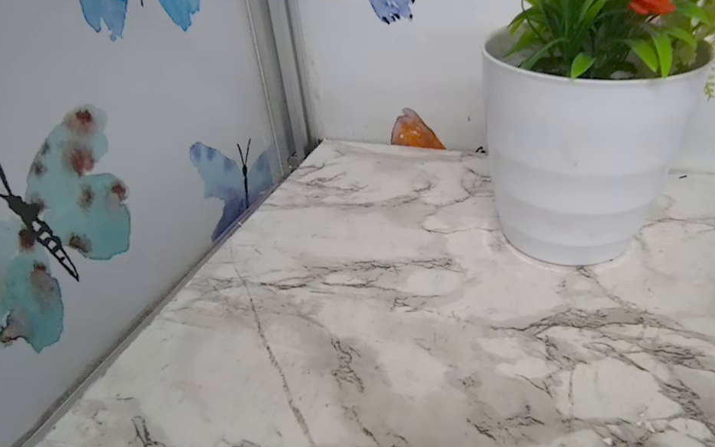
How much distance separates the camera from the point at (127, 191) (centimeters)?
40.4 centimeters
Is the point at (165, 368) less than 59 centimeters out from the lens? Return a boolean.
true
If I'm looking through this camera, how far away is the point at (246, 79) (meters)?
0.503 meters
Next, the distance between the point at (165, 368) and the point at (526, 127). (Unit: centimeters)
23.3 centimeters
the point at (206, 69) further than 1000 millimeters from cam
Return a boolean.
false
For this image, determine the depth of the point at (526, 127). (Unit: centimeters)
27.7 centimeters
